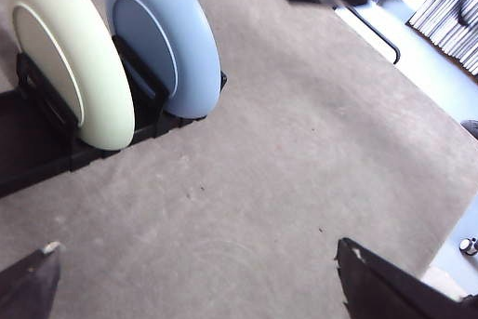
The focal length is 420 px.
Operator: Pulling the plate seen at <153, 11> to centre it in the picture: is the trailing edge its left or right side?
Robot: Left
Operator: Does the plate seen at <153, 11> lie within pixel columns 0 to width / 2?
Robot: Yes
